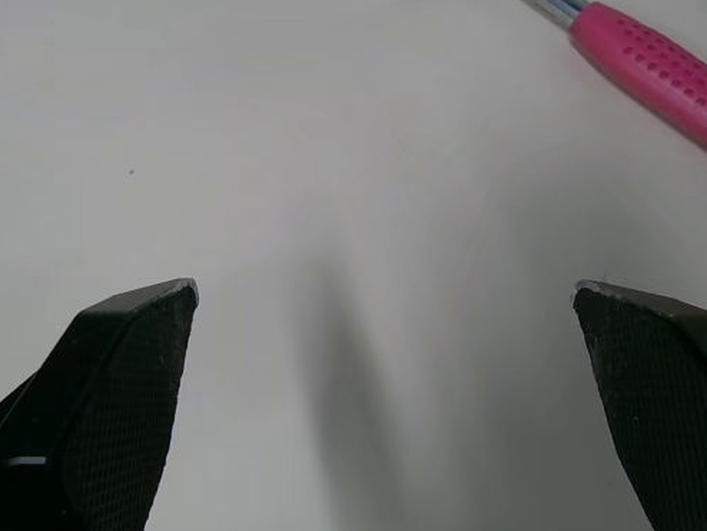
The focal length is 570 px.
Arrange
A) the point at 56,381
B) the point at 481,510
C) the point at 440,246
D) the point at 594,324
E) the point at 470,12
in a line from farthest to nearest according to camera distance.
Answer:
1. the point at 470,12
2. the point at 440,246
3. the point at 481,510
4. the point at 594,324
5. the point at 56,381

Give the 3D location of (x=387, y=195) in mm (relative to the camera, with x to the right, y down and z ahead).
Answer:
(10, -23, 180)

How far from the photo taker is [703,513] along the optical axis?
6.8 centimetres

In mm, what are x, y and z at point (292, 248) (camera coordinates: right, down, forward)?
(-19, -6, 176)

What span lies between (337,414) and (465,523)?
43 mm

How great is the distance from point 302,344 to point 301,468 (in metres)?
0.034

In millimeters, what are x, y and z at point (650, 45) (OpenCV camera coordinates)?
(95, -71, 180)

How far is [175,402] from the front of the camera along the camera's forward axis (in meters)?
0.091

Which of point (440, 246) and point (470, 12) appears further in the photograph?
point (470, 12)

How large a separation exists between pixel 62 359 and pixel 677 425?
3.00 inches

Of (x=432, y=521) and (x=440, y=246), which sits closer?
(x=432, y=521)

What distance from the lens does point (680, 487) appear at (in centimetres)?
7.2

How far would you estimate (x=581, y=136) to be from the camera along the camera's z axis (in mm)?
182

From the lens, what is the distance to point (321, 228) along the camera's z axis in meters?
0.177

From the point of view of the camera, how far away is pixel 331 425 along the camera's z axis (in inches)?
6.11

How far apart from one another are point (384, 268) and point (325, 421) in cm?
4.8

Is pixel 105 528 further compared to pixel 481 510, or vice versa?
pixel 481 510

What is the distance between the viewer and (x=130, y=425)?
0.231 feet

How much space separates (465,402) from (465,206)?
6.0cm

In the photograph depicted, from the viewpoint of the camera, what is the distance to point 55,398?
5.9 cm

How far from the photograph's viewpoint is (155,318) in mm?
80

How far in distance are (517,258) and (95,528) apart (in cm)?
13.5

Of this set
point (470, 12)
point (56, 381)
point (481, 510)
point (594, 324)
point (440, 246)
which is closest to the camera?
point (56, 381)
